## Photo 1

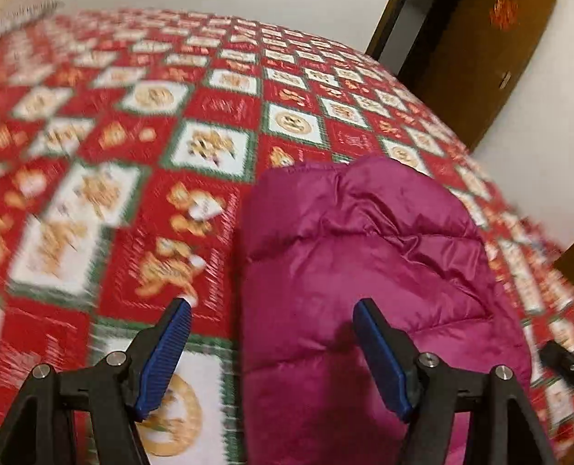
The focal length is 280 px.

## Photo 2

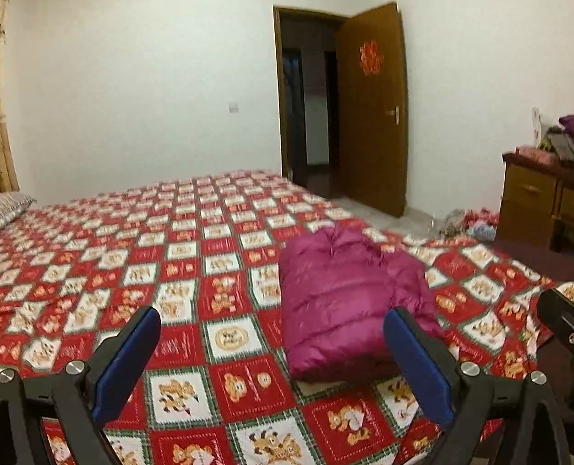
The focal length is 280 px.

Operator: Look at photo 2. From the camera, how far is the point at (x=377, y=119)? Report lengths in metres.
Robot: ~2.358 m.
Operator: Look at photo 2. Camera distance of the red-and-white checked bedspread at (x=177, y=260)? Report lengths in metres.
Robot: ~0.643 m.
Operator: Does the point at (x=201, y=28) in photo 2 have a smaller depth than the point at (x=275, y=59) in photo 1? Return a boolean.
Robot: False
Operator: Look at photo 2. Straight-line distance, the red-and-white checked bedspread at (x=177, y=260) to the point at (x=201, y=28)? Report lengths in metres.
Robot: ~2.200 m.
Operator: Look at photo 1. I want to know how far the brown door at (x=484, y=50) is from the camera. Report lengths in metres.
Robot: ~1.467 m.
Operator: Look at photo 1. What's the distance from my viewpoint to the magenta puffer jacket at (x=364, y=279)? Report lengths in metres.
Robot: ~0.139 m.
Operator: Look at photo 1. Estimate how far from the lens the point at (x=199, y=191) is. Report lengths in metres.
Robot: ~0.234 m.
